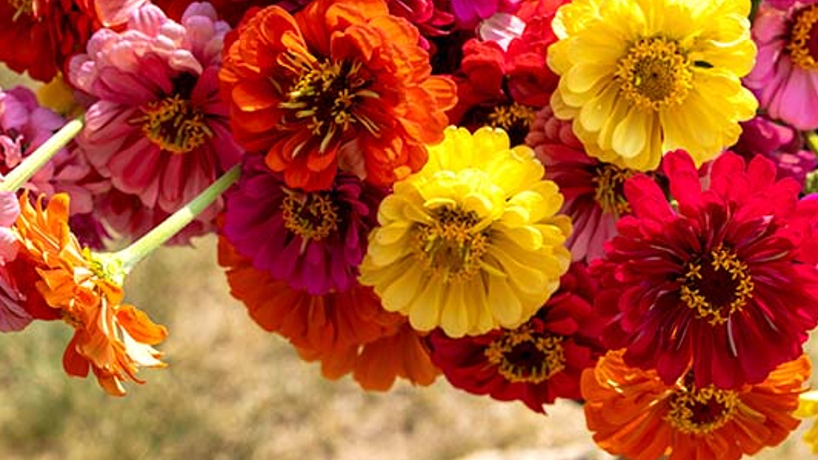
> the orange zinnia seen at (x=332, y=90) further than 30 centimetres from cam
Yes.
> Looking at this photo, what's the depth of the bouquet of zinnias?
82.9 centimetres.
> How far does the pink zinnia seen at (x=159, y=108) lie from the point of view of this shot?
82.6 centimetres.
